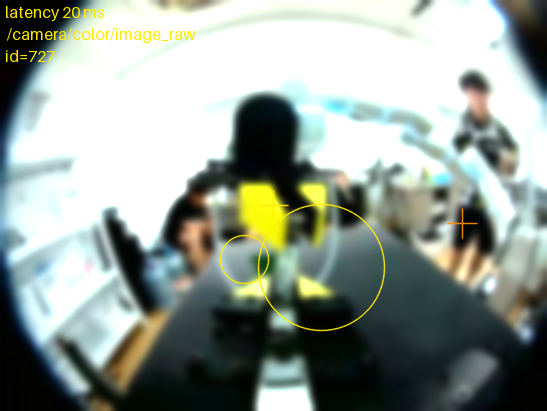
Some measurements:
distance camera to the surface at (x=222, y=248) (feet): 2.3
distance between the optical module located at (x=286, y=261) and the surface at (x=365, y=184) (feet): 9.0
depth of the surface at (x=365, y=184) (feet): 8.2
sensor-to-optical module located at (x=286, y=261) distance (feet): 0.4
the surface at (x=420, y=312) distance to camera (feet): 0.7
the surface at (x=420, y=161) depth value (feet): 7.4
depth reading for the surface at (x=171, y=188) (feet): 8.0
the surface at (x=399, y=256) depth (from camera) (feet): 1.4
